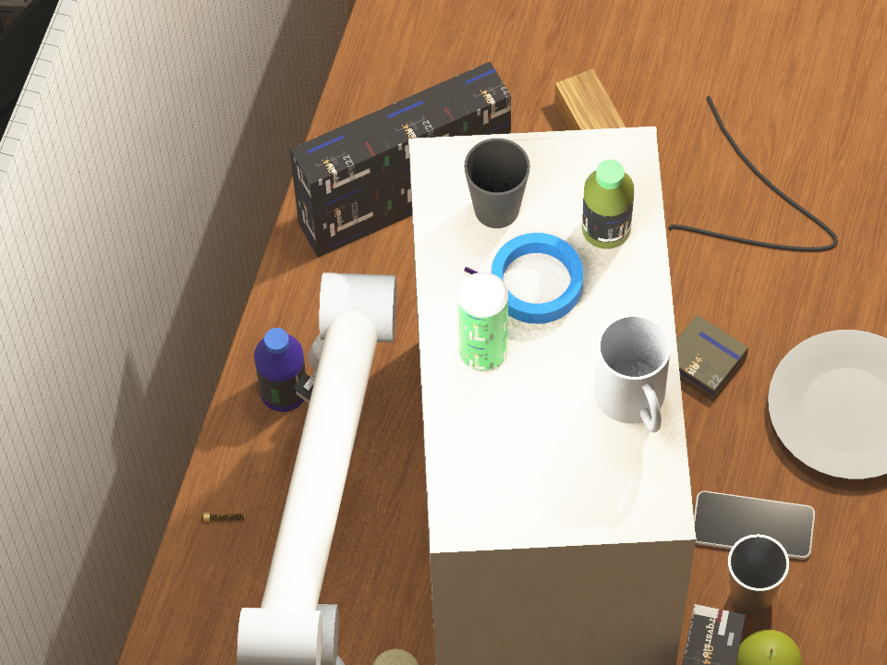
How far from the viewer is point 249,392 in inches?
147.30

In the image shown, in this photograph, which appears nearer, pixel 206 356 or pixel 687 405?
pixel 687 405

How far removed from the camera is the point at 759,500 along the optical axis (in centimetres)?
365.4

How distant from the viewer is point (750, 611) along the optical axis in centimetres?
357.6

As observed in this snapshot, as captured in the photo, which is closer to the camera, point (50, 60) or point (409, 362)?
point (50, 60)

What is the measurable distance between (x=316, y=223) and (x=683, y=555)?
839 millimetres

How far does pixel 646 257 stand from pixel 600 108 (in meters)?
0.66

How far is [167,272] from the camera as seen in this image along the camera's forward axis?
4.07 meters

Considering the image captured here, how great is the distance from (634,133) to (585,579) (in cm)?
51.7

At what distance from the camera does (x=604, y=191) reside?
316.4 cm

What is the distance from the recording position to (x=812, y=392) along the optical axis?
372.6cm

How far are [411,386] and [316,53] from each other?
108.8 centimetres

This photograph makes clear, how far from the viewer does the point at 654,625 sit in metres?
3.31

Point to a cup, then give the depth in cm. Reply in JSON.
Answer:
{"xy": [496, 180], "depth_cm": 326.9}

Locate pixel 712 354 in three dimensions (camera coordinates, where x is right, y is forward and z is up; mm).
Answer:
(342, 3726, -28)

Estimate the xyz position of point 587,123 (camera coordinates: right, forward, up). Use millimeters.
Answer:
(189, 3855, 275)

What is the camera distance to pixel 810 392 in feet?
12.22

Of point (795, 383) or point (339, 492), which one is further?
point (795, 383)
